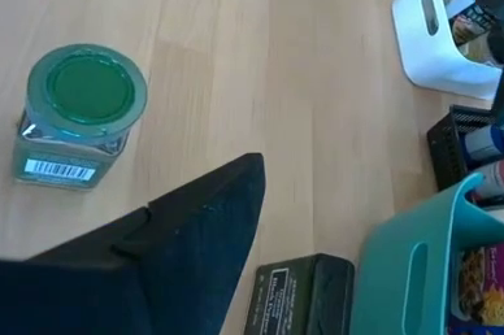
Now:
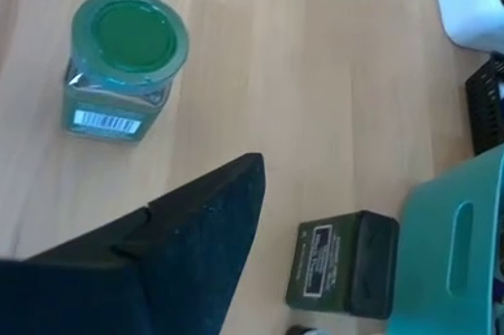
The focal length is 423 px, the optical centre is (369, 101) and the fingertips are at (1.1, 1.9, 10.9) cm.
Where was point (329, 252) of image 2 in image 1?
[285, 296]
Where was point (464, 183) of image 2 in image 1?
[420, 223]
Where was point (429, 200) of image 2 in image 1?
[388, 238]
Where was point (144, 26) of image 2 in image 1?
[103, 79]
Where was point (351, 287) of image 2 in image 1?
[306, 332]
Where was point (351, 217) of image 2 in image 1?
[307, 260]
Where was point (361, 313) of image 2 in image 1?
out of view
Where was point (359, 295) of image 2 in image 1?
out of view
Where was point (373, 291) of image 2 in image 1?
out of view
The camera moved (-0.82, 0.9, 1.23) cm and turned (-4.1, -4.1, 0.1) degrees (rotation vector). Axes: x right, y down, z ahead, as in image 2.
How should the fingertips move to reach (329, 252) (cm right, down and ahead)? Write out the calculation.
Match in image 1: (285, 296)
Lens distortion: small
Without the rotation = (285, 296) rotated by (4.1, 4.1, -0.1) degrees = (318, 259)
Parallax in x = 318 - 329 = -11 px
Pixels from centre = 318 - 369 = -51 px
Depth = (focal length · move right - pixels from centre · move ahead) / parallax = (423 · (-0.82) - (-51) · 1.23) / (-11) = (-346.86 - (-62.73)) / (-11) = -284.13 / (-11) = 25.8 cm
Right of the camera = (x - centre x) · depth / focal length = (329 - 369) · 25.8 / 423 = -2.4 cm
Down from the camera = (y - centre y) · depth / focal length = (252 - 101) · 25.8 / 423 = 9.2 cm
From the fingertips = (right, down, depth) - fingertips = (-2.4, 9.2, 25.8) - (1.1, 1.9, 10.9) = (-3.5, 7.3, 14.9) cm
If I closed now, would that point be between the fingertips? no
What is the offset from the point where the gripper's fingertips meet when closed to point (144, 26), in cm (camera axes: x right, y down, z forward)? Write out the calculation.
Match in image 1: (103, 79)
Lens distortion: small
Without the rotation = (103, 79) rotated by (4.1, 4.1, -0.1) degrees = (142, 50)
Parallax in y = 50 - 26 = 24 px
Pixels from centre = 50 - 101 = -51 px
Depth = (focal length · move down - pixels from centre · move ahead) / parallax = (423 · 0.9 - (-51) · 1.23) / 24 = (380.7 - (-62.73)) / 24 = 443.43 / 24 = 18.5 cm
Right of the camera = (x - centre x) · depth / focal length = (144 - 369) · 18.5 / 423 = -9.8 cm
Down from the camera = (y - centre y) · depth / focal length = (26 - 101) · 18.5 / 423 = -3.3 cm
From the fingertips = (right, down, depth) - fingertips = (-9.8, -3.3, 18.5) - (1.1, 1.9, 10.9) = (-10.9, -5.2, 7.6) cm
If I closed now, would that point be between the fingertips? no
